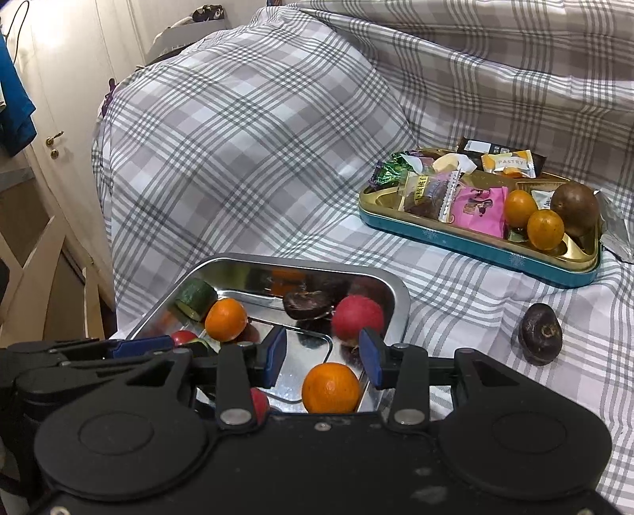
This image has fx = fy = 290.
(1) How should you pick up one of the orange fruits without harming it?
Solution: Close the gripper gently around its middle and lift slowly, so the skin isn't bruised or split.
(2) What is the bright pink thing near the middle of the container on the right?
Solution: A small pink wrapped packet.
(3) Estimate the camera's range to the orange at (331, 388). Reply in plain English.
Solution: The camera is 17.1 centimetres from the orange at (331, 388).
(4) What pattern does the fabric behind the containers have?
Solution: It has a plaid pattern of crossing dark and grey lines on a white background.
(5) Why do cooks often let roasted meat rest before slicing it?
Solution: Resting helps the meat hold on to its juices, so less runs out when it is cut.
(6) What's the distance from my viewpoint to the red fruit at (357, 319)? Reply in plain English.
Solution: Roughly 21.5 centimetres.
